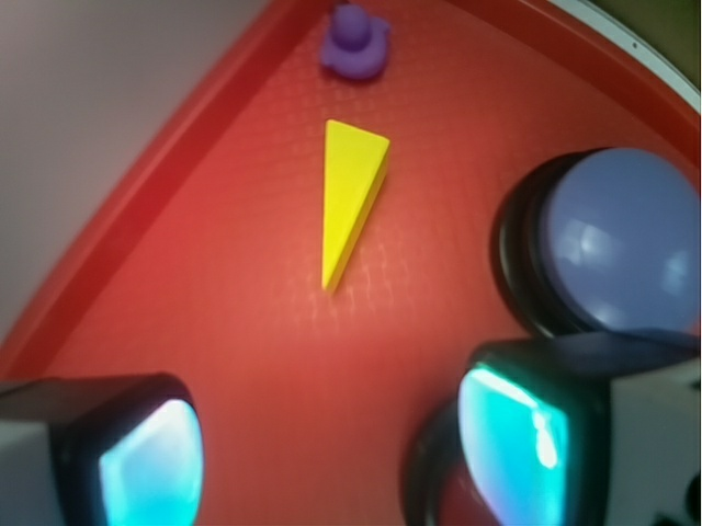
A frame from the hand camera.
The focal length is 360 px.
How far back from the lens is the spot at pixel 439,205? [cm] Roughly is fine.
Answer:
16 cm
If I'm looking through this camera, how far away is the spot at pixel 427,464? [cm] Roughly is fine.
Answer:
13 cm
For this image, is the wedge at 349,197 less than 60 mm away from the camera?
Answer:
nope
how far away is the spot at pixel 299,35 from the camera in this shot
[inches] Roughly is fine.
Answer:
7 in
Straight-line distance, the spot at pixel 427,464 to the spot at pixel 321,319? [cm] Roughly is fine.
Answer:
7 cm
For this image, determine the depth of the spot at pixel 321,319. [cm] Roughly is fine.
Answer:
16 cm
